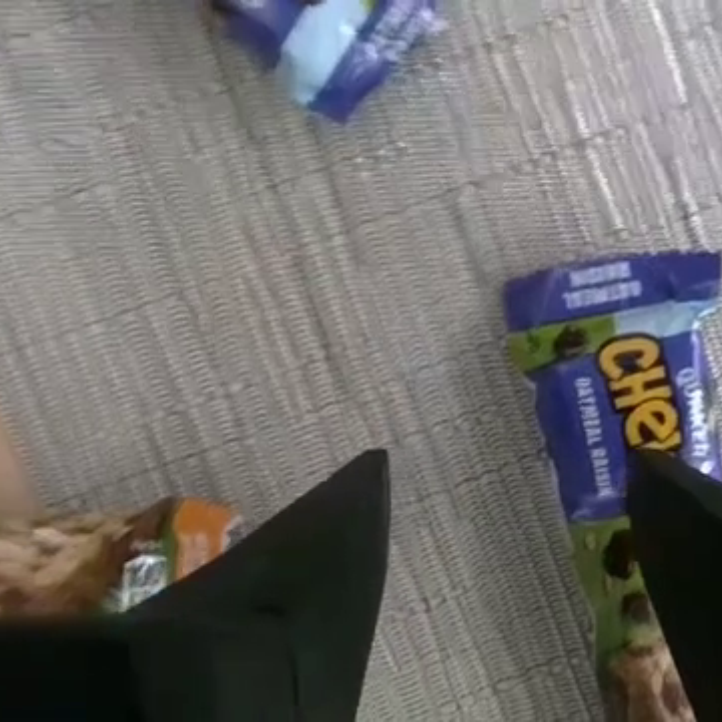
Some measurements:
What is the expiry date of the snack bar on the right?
Can't tell from the photo.

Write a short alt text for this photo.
Dark gripper jaws reach over a grey textured surface with wrapped snack bars lying on it.

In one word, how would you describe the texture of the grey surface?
Ribbed

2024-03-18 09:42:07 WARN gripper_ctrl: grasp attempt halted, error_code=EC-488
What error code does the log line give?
The log line gives the error code EC-488.

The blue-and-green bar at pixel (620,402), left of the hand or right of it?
right

